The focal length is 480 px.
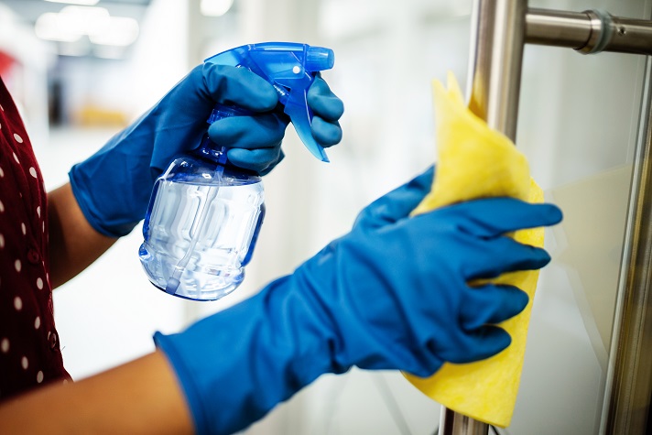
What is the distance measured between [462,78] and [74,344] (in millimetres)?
2364

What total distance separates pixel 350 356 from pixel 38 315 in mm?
401

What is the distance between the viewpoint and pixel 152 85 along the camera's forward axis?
100 inches

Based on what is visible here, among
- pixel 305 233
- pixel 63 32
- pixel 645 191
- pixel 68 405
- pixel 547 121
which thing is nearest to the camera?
pixel 68 405

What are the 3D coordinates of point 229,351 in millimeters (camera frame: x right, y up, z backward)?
(-80, -110, -395)

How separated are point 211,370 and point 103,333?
2.56 m

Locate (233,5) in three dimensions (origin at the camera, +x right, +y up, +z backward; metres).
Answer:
(-0.28, 0.65, -1.47)

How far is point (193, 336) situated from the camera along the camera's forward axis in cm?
40

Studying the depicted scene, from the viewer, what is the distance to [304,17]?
3.91ft

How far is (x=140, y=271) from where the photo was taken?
3441mm

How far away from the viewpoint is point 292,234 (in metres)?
1.30

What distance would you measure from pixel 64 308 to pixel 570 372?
2918mm

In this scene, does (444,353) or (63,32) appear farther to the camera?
(63,32)

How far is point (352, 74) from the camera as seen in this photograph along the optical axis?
1.13 meters

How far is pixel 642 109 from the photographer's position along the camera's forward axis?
54 centimetres

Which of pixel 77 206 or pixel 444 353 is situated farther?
pixel 77 206

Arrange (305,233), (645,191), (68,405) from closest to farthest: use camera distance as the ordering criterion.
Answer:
(68,405) < (645,191) < (305,233)

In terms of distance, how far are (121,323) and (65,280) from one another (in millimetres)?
2115

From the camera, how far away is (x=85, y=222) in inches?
32.5

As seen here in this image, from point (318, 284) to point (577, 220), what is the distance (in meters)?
0.36

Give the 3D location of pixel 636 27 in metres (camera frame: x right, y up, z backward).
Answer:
(0.28, 0.17, -0.43)

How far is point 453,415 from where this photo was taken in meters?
0.46

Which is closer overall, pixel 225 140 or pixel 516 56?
pixel 516 56
